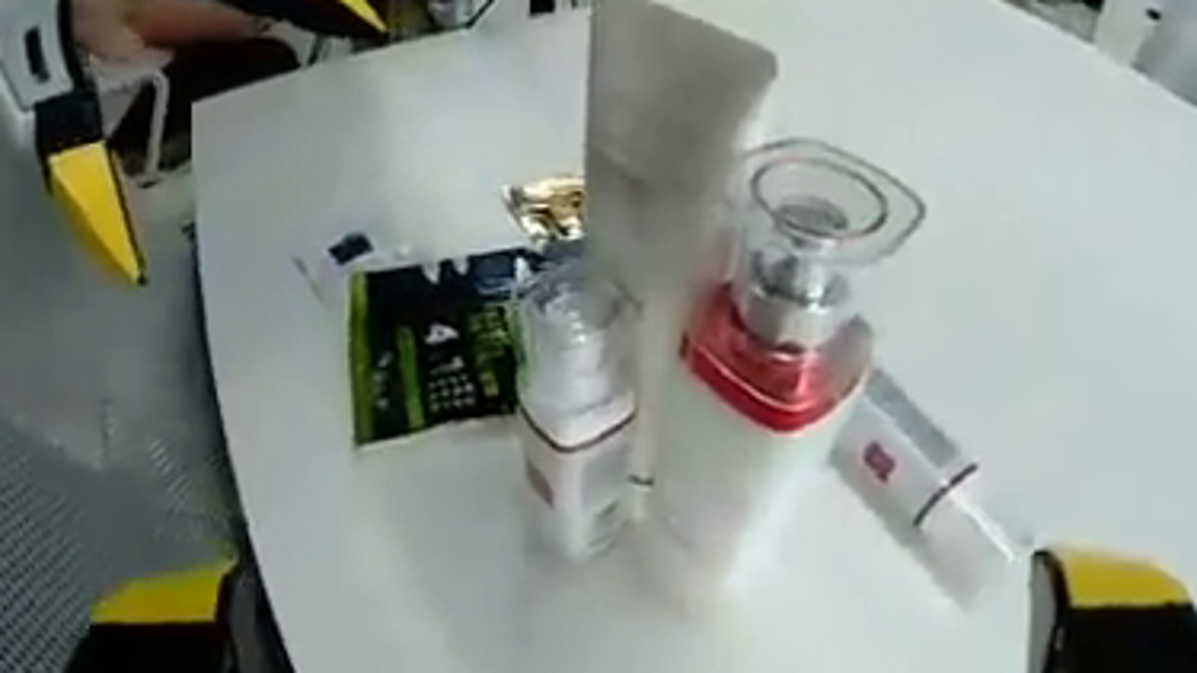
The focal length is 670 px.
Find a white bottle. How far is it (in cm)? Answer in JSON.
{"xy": [576, 397], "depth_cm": 16.9}
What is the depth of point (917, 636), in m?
0.210
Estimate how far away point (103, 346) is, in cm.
28.0
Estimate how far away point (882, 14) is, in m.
0.776
